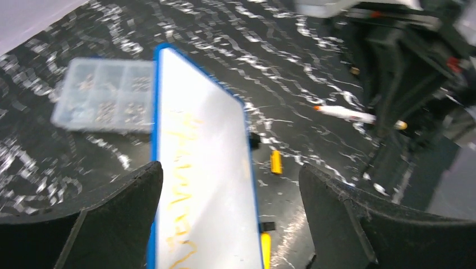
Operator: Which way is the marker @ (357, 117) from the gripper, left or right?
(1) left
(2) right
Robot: 2
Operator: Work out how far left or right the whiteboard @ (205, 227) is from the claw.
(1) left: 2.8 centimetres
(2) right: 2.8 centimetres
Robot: 1
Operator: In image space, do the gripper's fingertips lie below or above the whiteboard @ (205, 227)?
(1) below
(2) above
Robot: 2
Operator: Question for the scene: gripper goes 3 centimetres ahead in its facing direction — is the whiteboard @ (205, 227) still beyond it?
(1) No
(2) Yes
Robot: 1
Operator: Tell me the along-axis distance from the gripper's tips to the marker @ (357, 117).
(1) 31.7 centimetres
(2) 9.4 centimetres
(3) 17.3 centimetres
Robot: 2
